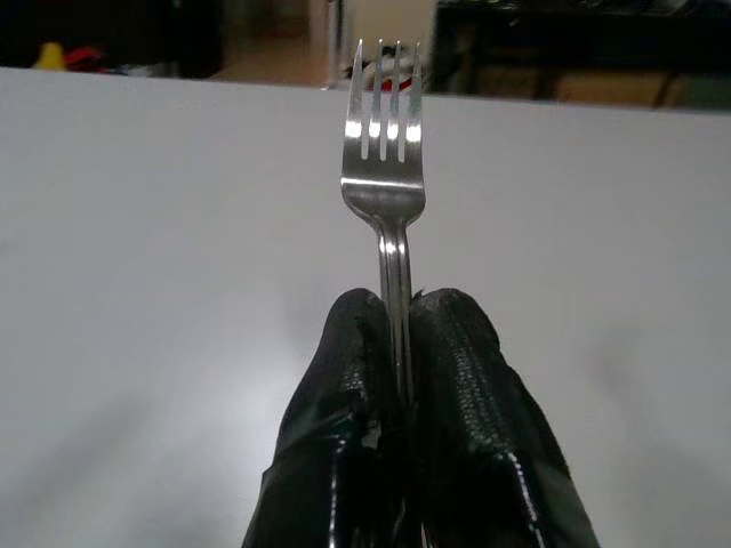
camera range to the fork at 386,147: 13.0 cm
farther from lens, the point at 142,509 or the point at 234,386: The point at 234,386
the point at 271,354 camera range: 25.0 cm
